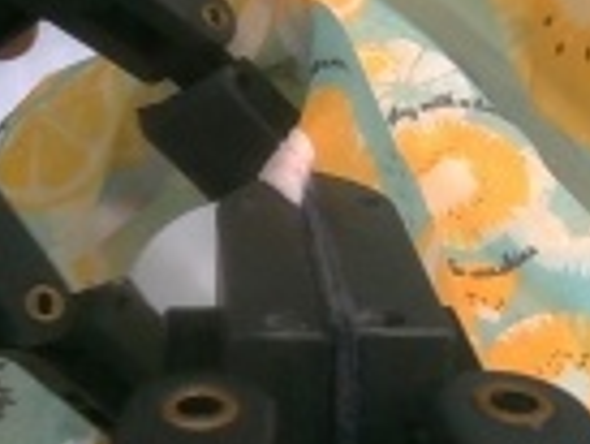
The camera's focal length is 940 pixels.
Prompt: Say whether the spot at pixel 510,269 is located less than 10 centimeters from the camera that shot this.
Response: Nope

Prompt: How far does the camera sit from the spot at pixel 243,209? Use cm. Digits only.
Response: 14.2

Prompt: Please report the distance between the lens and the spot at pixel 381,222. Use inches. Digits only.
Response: 5.3

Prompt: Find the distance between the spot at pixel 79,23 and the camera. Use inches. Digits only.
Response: 6.0

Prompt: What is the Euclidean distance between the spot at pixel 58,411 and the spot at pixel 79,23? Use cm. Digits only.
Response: 11.4

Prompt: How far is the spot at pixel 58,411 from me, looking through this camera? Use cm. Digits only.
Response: 23.0

